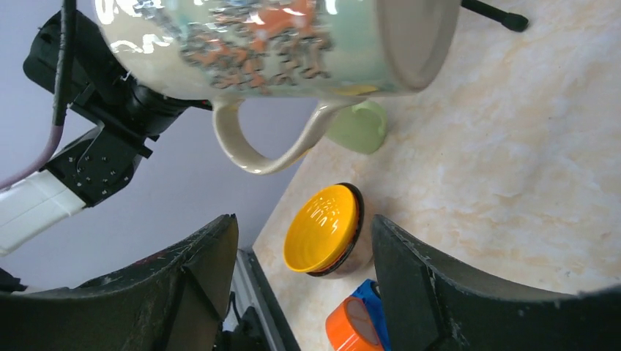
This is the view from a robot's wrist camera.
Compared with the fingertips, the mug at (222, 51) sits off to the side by 28 mm left.
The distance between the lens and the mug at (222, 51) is 115 mm.
